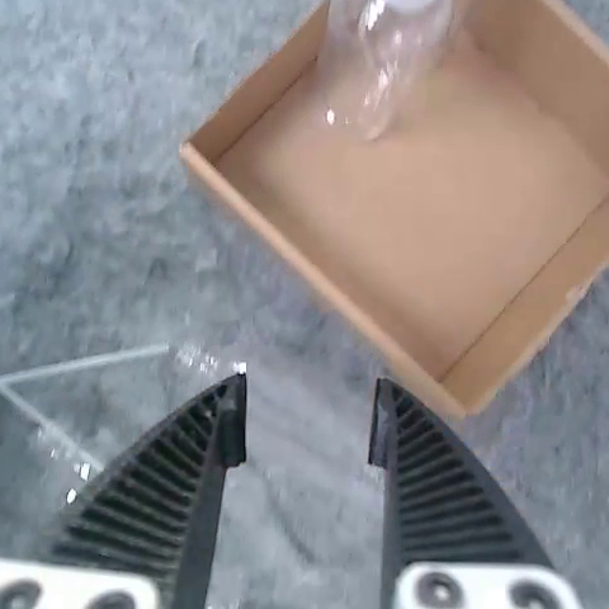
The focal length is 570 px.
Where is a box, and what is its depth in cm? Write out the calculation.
Pixel: (315, 286)
Endpoints: (316, 291), (585, 25)
Apparent size = √((585 - 316)² + (291 - 25)²) = 378 px
Real size ≈ 16.4 cm
Depth = focal length × real size / apparent size = 570 × 16.4 / 378 = 24.7 cm
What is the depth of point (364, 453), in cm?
27.4
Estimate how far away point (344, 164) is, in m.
0.28
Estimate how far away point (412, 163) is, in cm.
28.6
